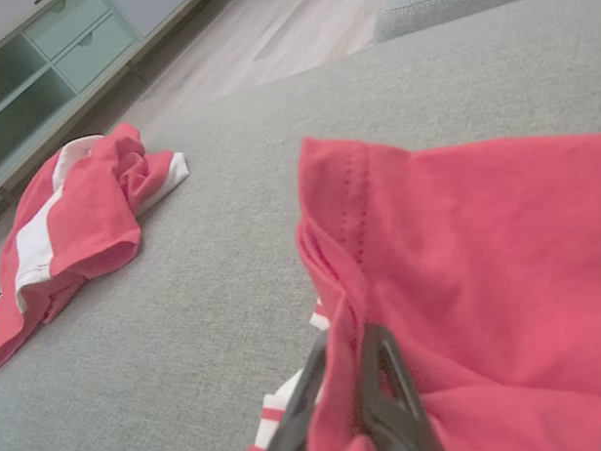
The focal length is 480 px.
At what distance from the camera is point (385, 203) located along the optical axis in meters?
0.13

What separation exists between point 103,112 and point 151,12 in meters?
0.53

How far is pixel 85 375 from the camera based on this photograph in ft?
0.87

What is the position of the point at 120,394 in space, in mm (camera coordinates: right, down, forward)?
(-88, 83, 235)

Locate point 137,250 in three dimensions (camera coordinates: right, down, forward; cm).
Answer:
(-10.8, 1.8, 33.2)

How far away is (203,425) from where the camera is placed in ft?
0.62

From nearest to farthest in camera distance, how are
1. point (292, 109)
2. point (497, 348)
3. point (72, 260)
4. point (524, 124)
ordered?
point (497, 348), point (524, 124), point (72, 260), point (292, 109)

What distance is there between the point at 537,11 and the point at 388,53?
10.5 centimetres

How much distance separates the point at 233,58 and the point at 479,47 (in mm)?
1914

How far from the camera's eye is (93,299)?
1.051 ft

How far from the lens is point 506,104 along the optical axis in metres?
0.22

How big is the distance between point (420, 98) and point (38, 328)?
0.29 metres

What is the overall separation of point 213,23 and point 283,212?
8.900 ft

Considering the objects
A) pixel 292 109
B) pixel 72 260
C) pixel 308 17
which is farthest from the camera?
pixel 308 17

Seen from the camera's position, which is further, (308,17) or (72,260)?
(308,17)

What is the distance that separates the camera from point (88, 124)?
255.1cm

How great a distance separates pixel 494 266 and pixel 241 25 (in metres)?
2.47

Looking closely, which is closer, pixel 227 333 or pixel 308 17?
pixel 227 333

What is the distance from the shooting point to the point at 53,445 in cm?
24.2

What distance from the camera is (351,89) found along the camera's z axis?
0.34 metres

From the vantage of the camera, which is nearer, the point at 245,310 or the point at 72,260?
the point at 245,310

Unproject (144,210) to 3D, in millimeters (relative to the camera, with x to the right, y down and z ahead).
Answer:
(-114, -10, 373)

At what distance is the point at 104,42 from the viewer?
232.0 cm
